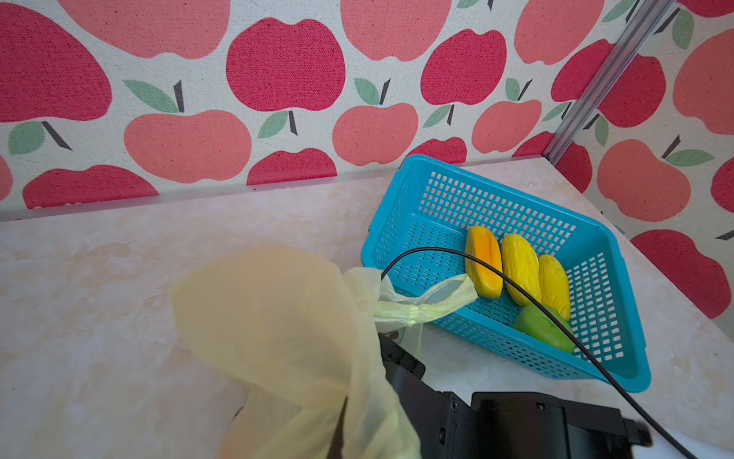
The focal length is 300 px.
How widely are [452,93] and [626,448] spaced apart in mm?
590

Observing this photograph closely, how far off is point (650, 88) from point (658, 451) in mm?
758

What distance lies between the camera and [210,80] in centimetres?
44.4

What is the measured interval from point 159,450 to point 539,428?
36.4cm

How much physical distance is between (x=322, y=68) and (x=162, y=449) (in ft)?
1.70

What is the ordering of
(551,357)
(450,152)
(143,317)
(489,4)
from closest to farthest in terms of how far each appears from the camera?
(551,357)
(143,317)
(489,4)
(450,152)

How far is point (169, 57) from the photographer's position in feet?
1.33

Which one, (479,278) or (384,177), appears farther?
(384,177)

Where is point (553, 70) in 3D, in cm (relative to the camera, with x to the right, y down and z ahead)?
(40.4, -32.2, 65.5)

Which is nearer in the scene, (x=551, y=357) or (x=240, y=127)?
(x=551, y=357)

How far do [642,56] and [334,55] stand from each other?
0.65m

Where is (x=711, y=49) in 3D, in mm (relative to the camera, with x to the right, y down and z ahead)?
(613, -299, 543)

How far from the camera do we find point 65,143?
0.43 m

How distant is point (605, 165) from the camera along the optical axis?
0.73m

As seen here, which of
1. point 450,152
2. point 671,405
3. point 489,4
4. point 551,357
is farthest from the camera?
point 450,152

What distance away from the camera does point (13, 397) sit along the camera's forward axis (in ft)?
1.02

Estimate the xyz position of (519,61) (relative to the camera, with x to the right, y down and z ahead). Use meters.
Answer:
(0.310, -0.318, 0.612)

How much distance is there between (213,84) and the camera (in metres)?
0.45

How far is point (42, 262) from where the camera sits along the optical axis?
1.336 feet

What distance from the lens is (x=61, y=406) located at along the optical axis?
0.31 metres

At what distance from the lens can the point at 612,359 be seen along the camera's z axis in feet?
1.26

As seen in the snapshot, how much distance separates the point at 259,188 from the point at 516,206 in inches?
18.79

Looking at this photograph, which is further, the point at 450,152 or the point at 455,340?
the point at 450,152
